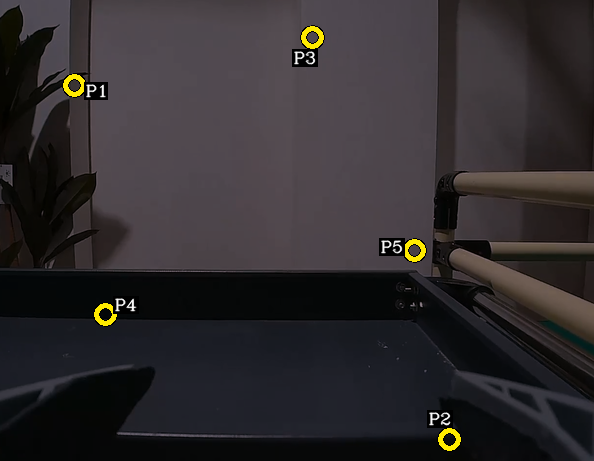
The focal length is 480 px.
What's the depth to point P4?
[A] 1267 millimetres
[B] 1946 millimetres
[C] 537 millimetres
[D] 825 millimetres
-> [C] 537 millimetres
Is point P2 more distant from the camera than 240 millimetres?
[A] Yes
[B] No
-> [B] No
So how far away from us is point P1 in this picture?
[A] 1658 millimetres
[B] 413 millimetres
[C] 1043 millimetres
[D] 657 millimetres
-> [A] 1658 millimetres
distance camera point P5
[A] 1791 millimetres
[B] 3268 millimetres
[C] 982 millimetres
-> [A] 1791 millimetres
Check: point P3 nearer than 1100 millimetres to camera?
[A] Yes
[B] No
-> [B] No
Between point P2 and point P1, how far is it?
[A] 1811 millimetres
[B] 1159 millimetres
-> [A] 1811 millimetres
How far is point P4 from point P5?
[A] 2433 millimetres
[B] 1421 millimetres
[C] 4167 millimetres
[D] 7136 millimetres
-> [B] 1421 millimetres
